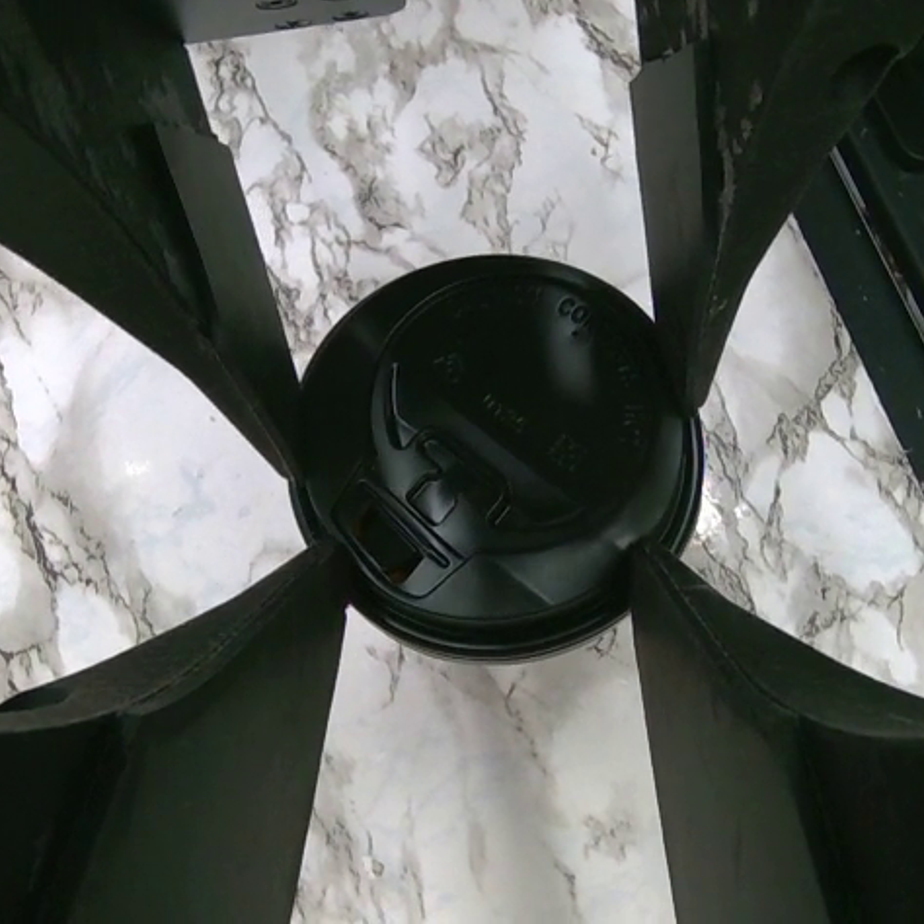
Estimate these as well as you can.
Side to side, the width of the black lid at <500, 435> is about 0.077 m.
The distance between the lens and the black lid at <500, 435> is 0.154 m.
